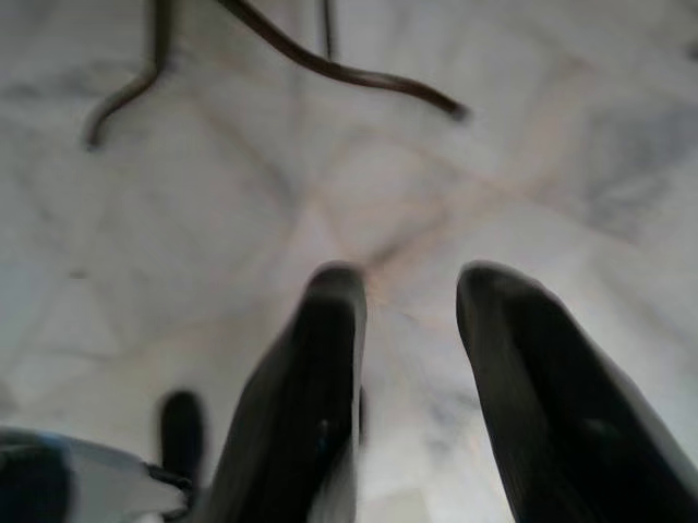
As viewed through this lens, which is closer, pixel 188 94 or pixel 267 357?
pixel 267 357

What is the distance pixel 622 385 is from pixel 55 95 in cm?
105.1

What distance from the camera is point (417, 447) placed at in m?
0.62

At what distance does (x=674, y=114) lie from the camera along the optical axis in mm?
749

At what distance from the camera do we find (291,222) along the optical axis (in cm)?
73.5

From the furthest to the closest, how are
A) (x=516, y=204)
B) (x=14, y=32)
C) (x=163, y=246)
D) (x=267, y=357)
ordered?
(x=14, y=32) > (x=163, y=246) > (x=516, y=204) > (x=267, y=357)

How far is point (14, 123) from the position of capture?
849 mm

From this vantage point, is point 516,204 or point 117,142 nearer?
point 516,204

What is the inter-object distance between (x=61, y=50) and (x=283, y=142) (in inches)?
19.70

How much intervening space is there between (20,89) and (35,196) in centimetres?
22.3

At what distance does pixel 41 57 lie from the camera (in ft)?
2.84

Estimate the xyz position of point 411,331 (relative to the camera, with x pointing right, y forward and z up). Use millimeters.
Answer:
(90, 654, -111)

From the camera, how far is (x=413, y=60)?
0.79 meters

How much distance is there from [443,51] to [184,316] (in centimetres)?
64.7

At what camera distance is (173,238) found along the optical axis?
783mm

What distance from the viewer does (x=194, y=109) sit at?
0.82 m

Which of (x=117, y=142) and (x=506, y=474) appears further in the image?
(x=117, y=142)

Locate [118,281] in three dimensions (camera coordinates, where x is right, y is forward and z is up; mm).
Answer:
(-415, 781, -44)

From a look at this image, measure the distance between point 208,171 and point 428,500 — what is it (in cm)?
64.1

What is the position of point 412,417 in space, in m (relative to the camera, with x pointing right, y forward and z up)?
(0.088, 0.630, -0.230)

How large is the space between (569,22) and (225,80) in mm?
638

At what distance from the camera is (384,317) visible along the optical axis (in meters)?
0.66

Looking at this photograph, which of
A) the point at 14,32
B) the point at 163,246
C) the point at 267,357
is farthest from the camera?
the point at 14,32
